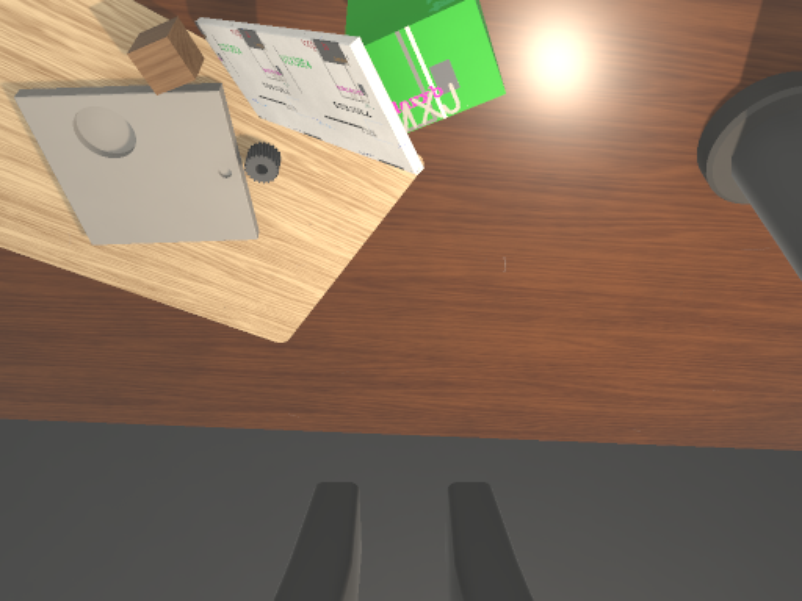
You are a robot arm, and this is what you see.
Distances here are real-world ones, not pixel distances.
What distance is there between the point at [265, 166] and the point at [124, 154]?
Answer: approx. 0.09 m
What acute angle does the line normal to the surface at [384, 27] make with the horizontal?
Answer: approx. 1°
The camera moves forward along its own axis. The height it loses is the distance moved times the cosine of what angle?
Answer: approx. 47°
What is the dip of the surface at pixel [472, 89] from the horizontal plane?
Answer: approx. 0°
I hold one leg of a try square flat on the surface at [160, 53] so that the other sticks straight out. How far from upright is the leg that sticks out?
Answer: approx. 0°
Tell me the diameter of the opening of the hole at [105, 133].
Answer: approx. 0.04 m
